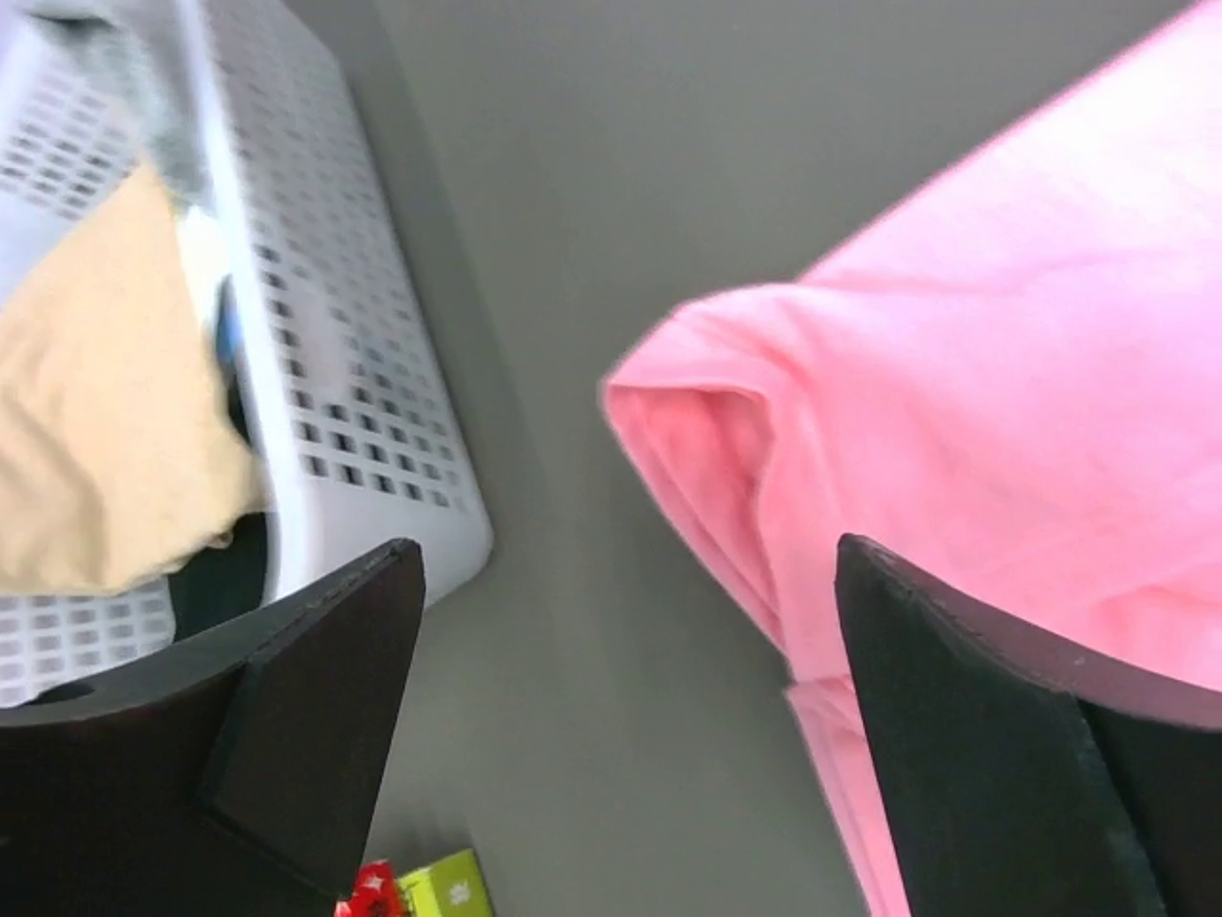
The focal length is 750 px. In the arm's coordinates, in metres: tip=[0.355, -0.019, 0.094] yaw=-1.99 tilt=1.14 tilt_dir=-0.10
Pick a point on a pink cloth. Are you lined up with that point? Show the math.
Pink cloth: at (982, 392)
Where the gripper would land if lowered straight down: (774, 565)
Error right in the picture: about 0.056 m
Error up in the picture: about 0.042 m
Picture right, in the arm's axes = (cos(yaw), sin(yaw)) = (cos(-1.99), sin(-1.99)) = (-0.407, -0.913)
Picture up, in the arm's axes = (-sin(yaw), cos(yaw)) = (0.913, -0.407)
Move = error right * picture right + error up * picture up = 0.056 * (-0.407, -0.913) + 0.042 * (0.913, -0.407) = (0.016, -0.068) m
Goal = tip + move = (0.355, -0.019) + (0.016, -0.068) = (0.371, -0.087) m
Length of the move = sqrt(0.016^2 + (-0.068)^2) = 0.070 m
Lined up (within 0.02 m)? 0.070 >= 0.02, so no
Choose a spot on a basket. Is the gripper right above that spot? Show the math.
Basket: at (354, 430)
Where the gripper would land if lowered straight down: (774, 565)
Error right in the picture: about -0.103 m
Error up in the picture: about 0.039 m
Picture right, in the arm's axes = (cos(yaw), sin(yaw)) = (cos(-1.99), sin(-1.99)) = (-0.407, -0.913)
Picture up, in the arm's axes = (-sin(yaw), cos(yaw)) = (0.913, -0.407)
Move = error right * picture right + error up * picture up = -0.103 * (-0.407, -0.913) + 0.039 * (0.913, -0.407) = (0.078, 0.078) m
Goal = tip + move = (0.355, -0.019) + (0.078, 0.078) = (0.433, 0.059) m
Length of the move = sqrt(0.078^2 + 0.078^2) = 0.110 m
Lined up (within 0.02 m)? 0.110 >= 0.02, so no
